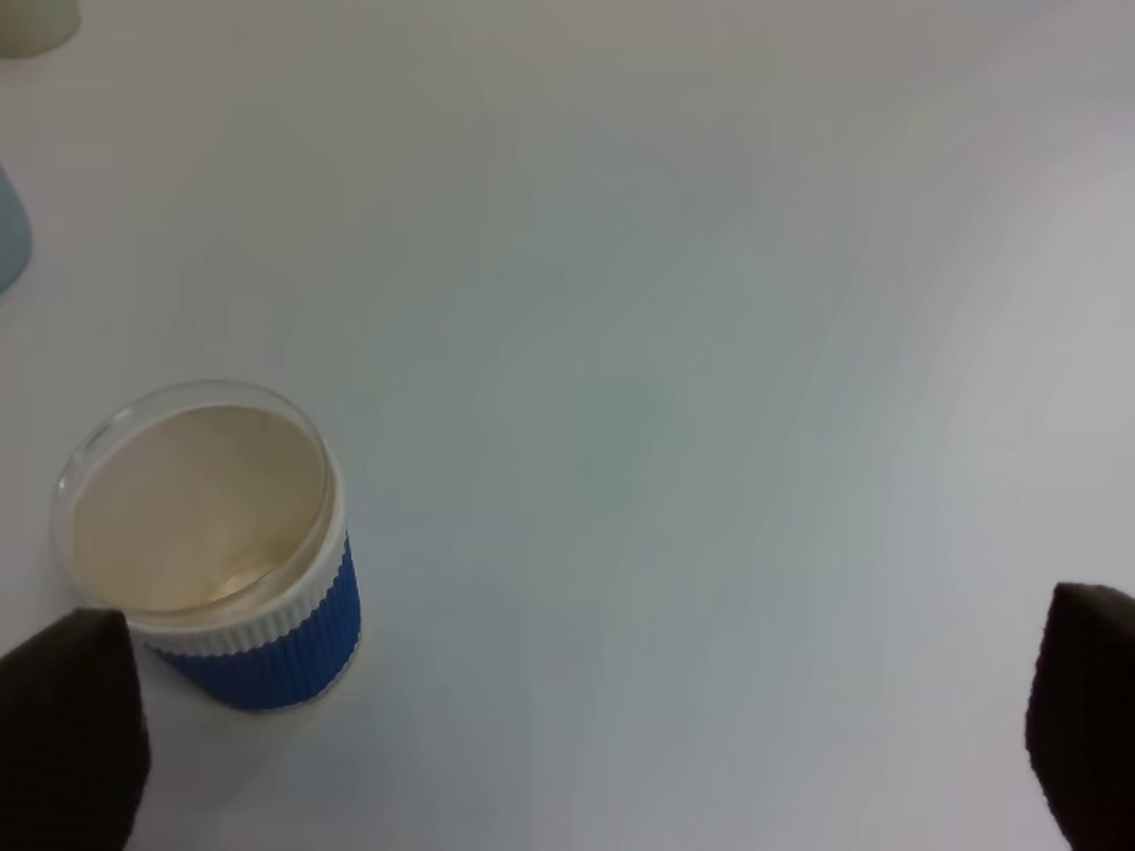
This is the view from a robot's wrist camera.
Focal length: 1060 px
Along its longest axis, the cup at pixel (199, 522) measures 4.1 inches.
The real width of the cup at pixel (199, 522) is roughly 2.8 inches.
